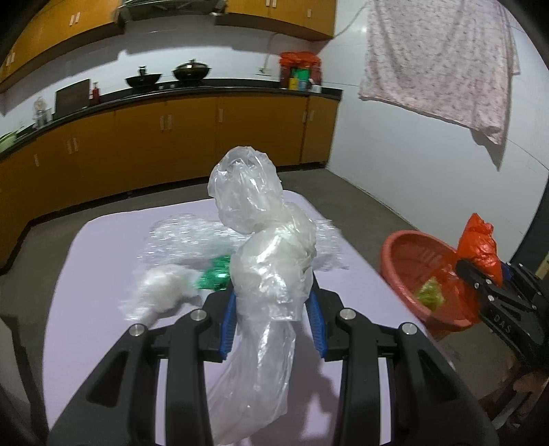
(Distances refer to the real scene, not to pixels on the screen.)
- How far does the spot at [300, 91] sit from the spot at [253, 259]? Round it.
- 182 centimetres.
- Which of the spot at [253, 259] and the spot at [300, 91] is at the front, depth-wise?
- The spot at [253, 259].
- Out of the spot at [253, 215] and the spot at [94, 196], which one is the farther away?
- The spot at [94, 196].
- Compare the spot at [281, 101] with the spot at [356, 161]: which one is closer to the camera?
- The spot at [281, 101].
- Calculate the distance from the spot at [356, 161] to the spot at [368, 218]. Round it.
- 63 centimetres.
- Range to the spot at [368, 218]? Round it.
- 141 centimetres.
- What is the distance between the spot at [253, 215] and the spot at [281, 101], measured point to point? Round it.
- 170 centimetres.
